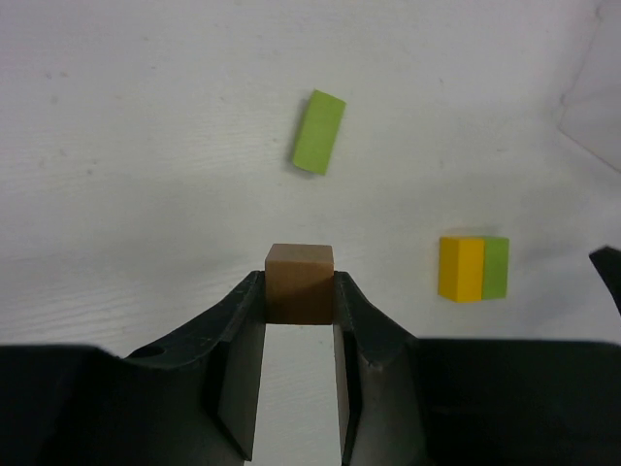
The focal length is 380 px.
1. Suppose the image were accidentally flipped horizontally. Would the yellow block at (462, 254) then show up to the left or right of the lime green block at (317, 131)?
Left.
2. If this photo were rotated 180 degrees, would the yellow block at (462, 254) end up to the left or right of the lime green block at (317, 131)?
Left.
3. Would the brown block at (298, 269) lead if the brown block at (298, 269) and the lime green block at (317, 131) got reeled in toward the camera together?
Yes.
4. Pulling a blind down over this picture from the top, which disappears first: the brown block at (298, 269) or the lime green block at (317, 131)?
The lime green block.
